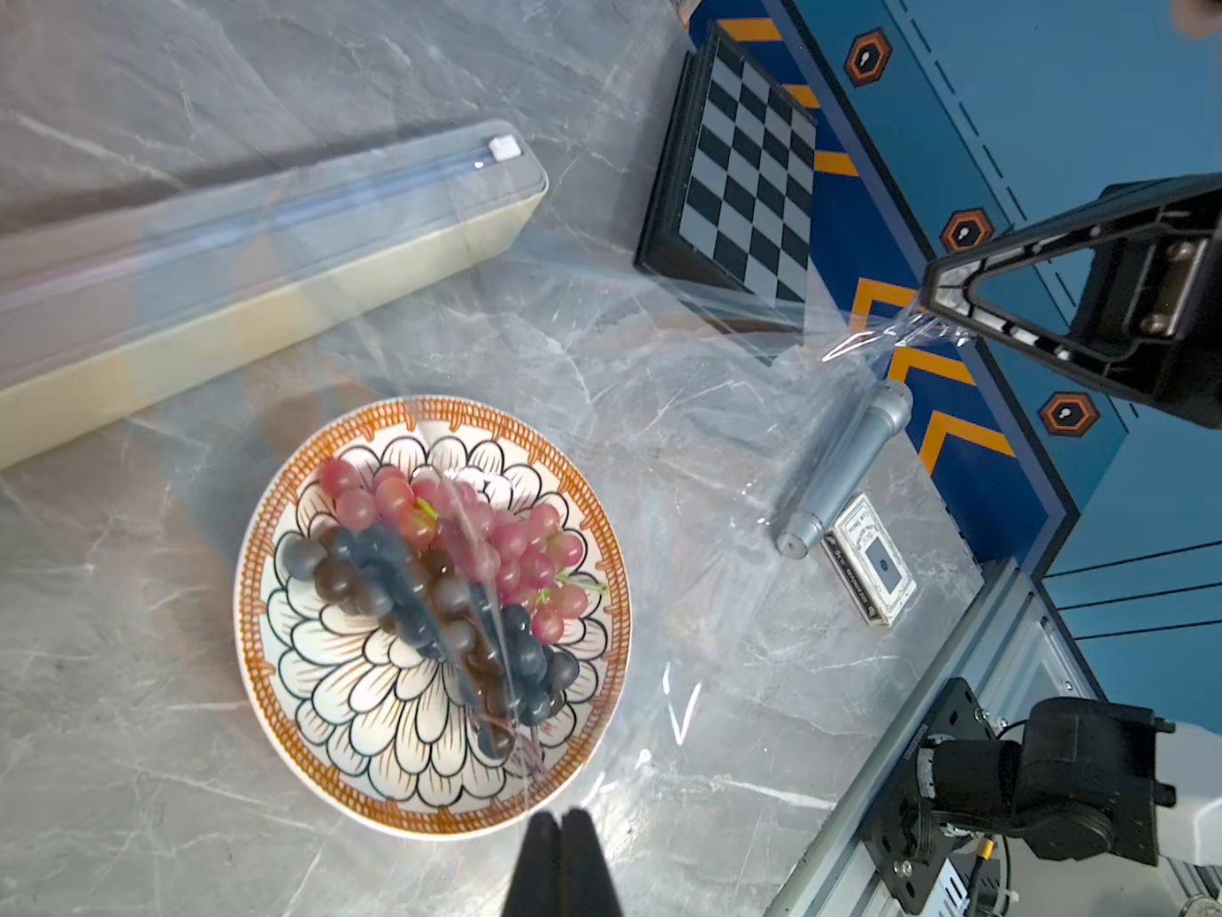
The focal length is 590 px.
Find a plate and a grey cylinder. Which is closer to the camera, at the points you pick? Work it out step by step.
Plate: pixel (366, 726), depth ≈ 27.9 cm
Grey cylinder: pixel (886, 409), depth ≈ 54.2 cm
Comparison: 27.9 < 54.2
Closer to the camera: plate
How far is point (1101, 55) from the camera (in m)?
0.49
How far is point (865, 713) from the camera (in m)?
0.47
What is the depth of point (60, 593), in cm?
24.8
